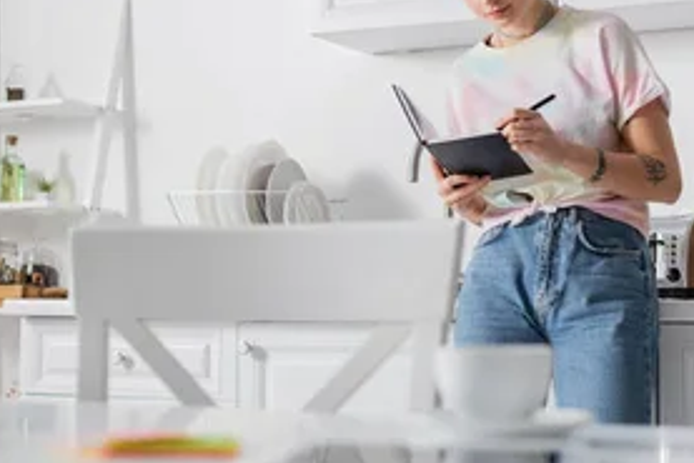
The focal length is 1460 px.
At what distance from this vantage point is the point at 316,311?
61.9 inches

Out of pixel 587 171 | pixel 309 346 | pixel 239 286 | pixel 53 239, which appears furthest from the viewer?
pixel 53 239

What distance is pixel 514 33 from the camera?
2.43m

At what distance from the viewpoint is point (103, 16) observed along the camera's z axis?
3984mm

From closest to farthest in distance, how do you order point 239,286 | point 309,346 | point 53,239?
point 239,286, point 309,346, point 53,239

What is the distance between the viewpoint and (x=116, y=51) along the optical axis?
384 centimetres

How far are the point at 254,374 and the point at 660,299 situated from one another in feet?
2.76

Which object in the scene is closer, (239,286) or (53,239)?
(239,286)

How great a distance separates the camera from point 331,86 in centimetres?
367

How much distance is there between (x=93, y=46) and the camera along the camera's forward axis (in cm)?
399

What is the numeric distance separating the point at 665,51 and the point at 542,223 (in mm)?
1101

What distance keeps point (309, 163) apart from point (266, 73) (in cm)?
28

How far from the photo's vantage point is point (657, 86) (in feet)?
7.57

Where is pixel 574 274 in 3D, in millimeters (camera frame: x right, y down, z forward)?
(364, 68, 2359)

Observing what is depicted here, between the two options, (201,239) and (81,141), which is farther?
(81,141)

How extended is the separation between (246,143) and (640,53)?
1621mm

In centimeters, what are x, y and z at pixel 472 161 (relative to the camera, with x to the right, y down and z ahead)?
(19, -11, 227)

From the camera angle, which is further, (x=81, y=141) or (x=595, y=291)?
(x=81, y=141)

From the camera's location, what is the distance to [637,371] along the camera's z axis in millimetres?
2367

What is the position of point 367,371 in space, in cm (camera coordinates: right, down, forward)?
(2, 15, 154)

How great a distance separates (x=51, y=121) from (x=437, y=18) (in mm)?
1328

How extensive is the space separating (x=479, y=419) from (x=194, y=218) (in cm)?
267

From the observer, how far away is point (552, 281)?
237cm
